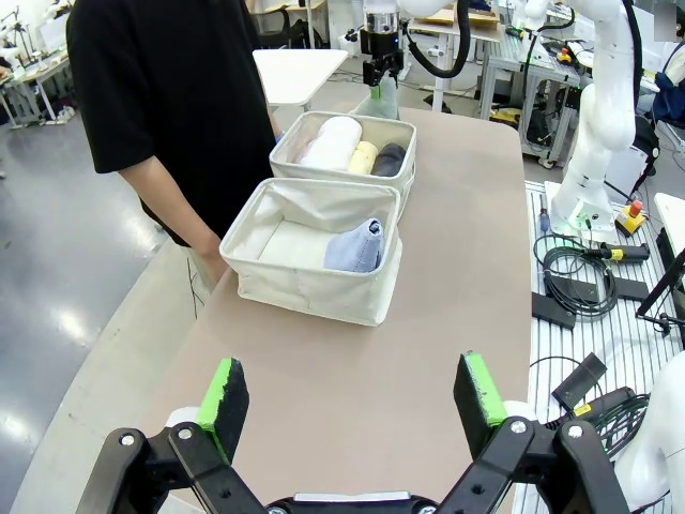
The estimated distance from the dark grey roll at (x=387, y=161) to the spot at pixel (x=630, y=472) is 77 cm.
The distance from the camera to the spot at pixel (x=630, y=472) comes out to 37 cm.
The distance between the lens and the dark grey roll at (x=387, y=161) is 85 cm.
The difference in camera distance, the spot at pixel (x=284, y=35) minus the spot at pixel (x=46, y=417), is 184 cm.
